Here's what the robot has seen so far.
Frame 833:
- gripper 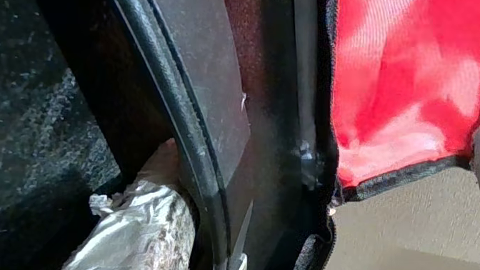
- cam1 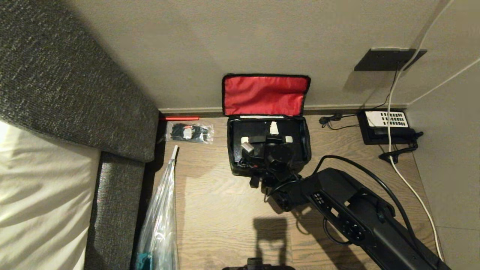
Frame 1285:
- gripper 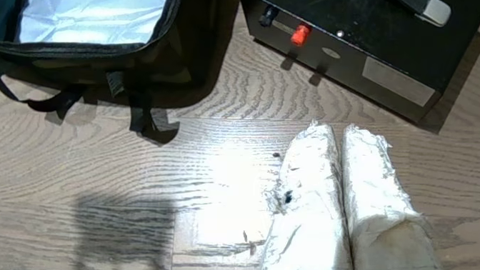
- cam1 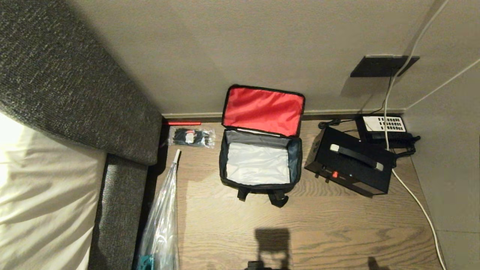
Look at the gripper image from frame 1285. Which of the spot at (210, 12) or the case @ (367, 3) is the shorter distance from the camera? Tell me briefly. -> Looks like the case @ (367, 3).
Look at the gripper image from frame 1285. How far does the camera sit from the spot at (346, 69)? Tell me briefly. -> Depth: 61.5 centimeters.
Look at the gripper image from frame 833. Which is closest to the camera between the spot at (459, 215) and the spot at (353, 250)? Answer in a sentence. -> The spot at (459, 215) is closer.
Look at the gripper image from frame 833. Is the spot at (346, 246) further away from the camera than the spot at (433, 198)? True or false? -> True
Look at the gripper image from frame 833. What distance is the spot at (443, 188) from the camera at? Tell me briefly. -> Estimated at 37.0 centimeters.
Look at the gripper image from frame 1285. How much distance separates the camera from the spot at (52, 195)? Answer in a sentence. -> Its depth is about 70.0 centimeters.
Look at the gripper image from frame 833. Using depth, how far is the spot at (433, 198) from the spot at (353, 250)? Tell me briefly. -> About 14.7 centimeters.
